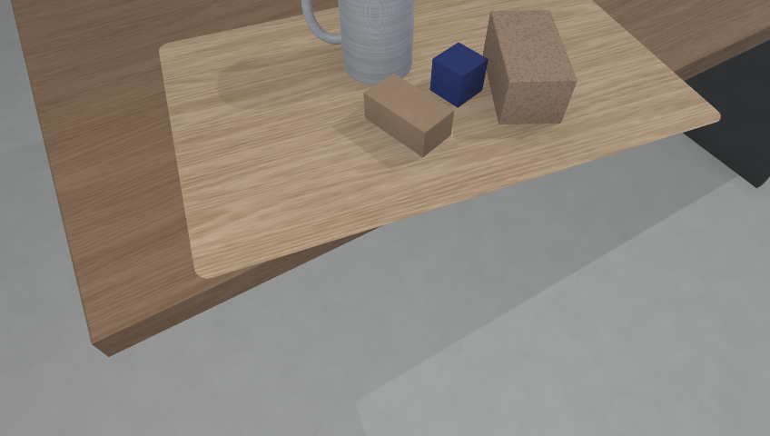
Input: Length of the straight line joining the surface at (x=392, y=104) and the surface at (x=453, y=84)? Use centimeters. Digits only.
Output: 6.9
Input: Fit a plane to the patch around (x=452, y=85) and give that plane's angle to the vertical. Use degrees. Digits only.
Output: 0
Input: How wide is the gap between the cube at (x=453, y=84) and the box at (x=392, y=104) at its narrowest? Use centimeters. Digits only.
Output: 3.4
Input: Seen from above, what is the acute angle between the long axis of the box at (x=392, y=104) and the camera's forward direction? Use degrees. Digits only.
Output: 45
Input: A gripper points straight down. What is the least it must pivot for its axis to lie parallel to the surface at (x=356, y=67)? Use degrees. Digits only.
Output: 0
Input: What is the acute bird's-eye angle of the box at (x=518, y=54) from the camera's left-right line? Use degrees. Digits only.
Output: 89
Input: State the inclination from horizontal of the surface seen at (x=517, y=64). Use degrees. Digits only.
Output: 0
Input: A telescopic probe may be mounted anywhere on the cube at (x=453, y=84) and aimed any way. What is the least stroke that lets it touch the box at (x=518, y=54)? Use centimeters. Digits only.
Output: 0.8
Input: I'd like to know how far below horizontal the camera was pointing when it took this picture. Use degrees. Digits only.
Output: 54
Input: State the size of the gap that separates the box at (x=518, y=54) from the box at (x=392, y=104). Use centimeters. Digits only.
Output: 4.8
